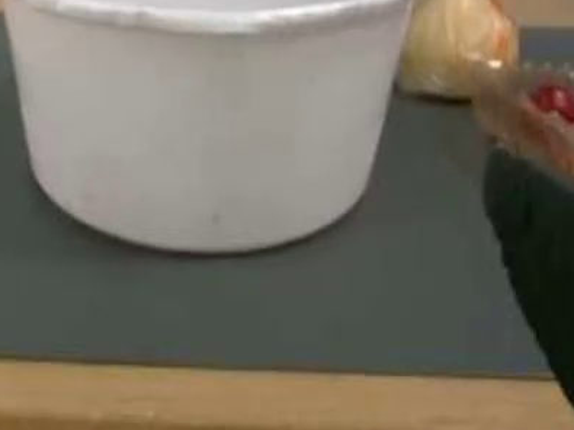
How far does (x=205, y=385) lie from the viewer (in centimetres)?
27.2

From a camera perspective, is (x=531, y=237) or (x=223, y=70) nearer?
(x=531, y=237)

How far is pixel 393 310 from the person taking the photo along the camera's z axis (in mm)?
318

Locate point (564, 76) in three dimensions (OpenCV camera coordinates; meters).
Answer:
(0.167, -0.065, 0.467)

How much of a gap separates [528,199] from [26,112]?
271 mm

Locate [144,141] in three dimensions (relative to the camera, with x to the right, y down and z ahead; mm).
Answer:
(-60, -24, 295)

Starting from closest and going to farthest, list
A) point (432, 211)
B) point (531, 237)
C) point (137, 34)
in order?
point (531, 237)
point (137, 34)
point (432, 211)

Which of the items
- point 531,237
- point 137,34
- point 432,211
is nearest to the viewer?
point 531,237

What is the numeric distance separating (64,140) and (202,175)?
0.07 meters

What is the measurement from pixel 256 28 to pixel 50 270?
126mm

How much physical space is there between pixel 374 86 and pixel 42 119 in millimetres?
155

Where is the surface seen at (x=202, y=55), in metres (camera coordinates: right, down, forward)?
(-0.033, -0.047, 0.275)

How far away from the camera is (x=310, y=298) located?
0.32m

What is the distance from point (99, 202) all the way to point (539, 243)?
23.7 cm

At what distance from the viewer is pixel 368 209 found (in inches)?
15.05

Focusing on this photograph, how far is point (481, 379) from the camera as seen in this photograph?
0.956 ft

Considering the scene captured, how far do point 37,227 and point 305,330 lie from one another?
0.14 m

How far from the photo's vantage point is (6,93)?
45.4 cm

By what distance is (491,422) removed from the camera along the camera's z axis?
27.6 centimetres

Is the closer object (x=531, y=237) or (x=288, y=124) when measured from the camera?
(x=531, y=237)

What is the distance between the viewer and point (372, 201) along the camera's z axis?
15.28 inches

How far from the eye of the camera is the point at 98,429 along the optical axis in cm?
25.7
